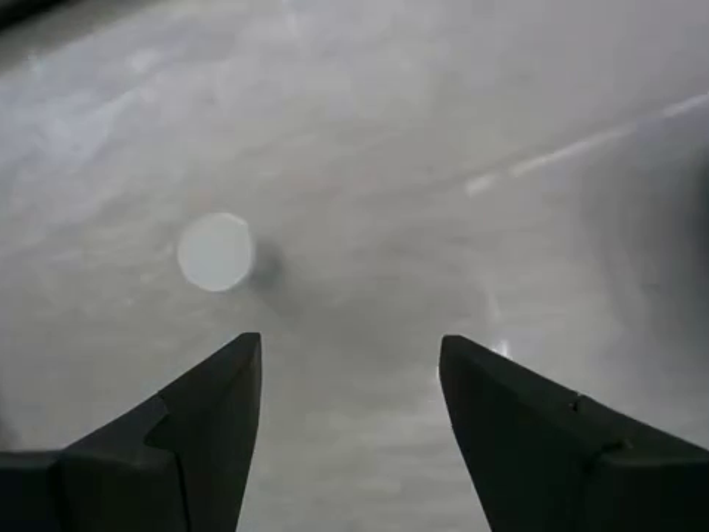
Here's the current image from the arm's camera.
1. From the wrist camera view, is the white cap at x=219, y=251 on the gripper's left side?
Yes.
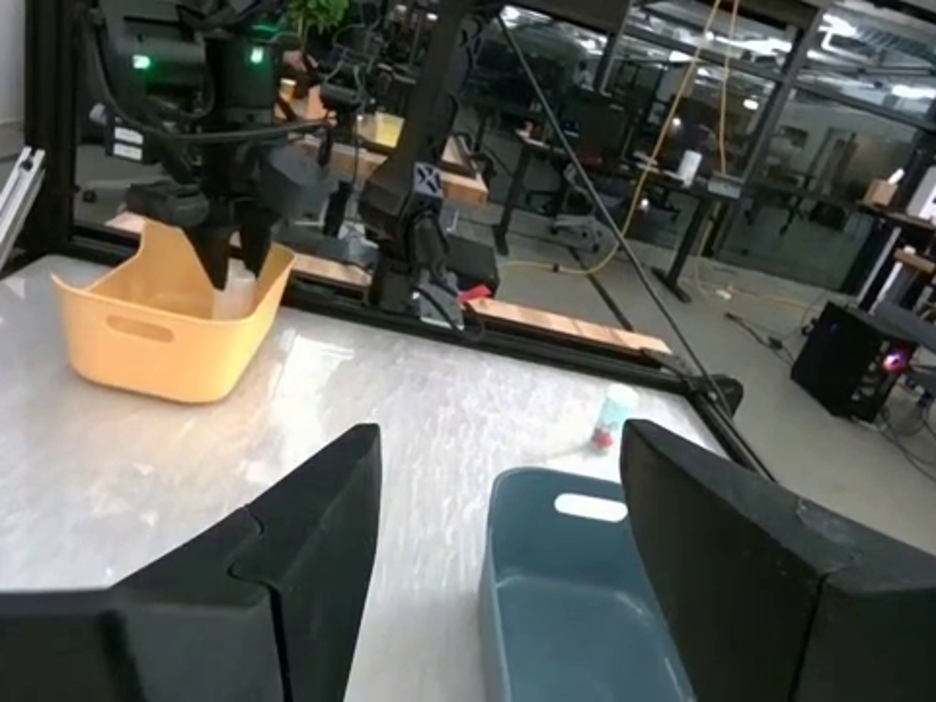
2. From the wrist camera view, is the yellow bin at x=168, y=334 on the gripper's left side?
Yes.
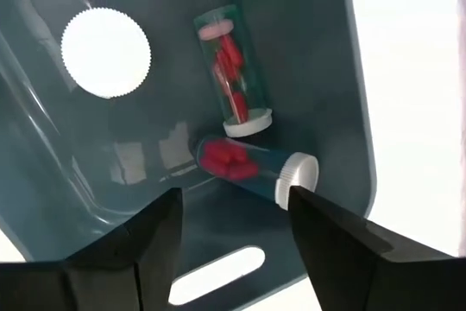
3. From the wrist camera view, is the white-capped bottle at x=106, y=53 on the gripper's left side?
Yes.
